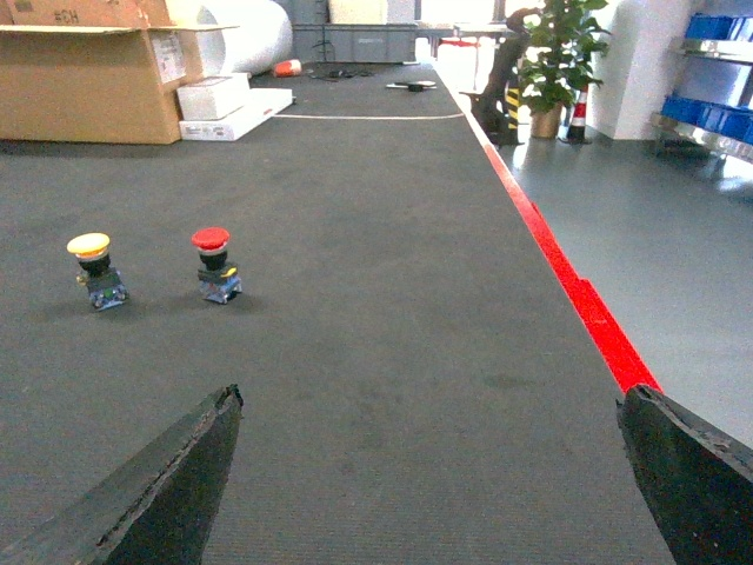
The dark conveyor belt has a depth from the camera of 452 millimeters.
